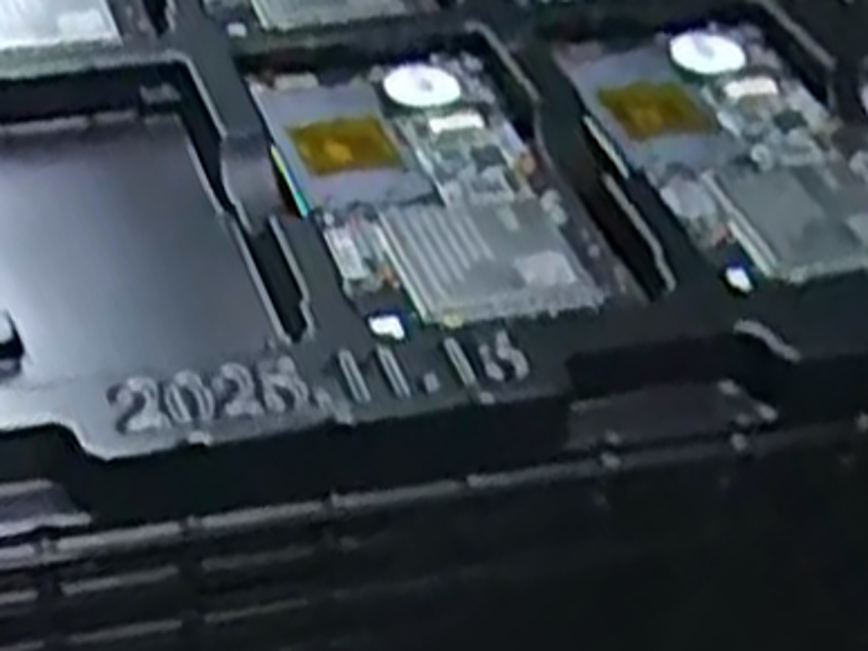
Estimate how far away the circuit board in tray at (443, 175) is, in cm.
41.5
